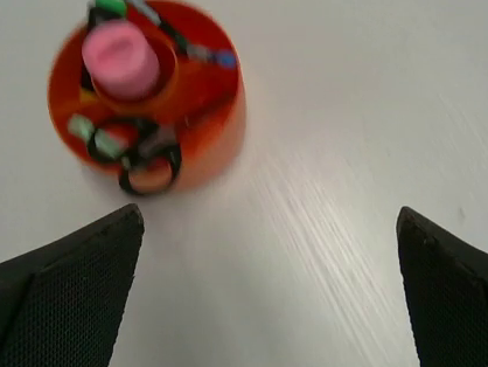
The distance from the camera to the pink-capped glue stick comes out to 29.1 cm.
The width across the pink-capped glue stick works out to 4.3 cm.
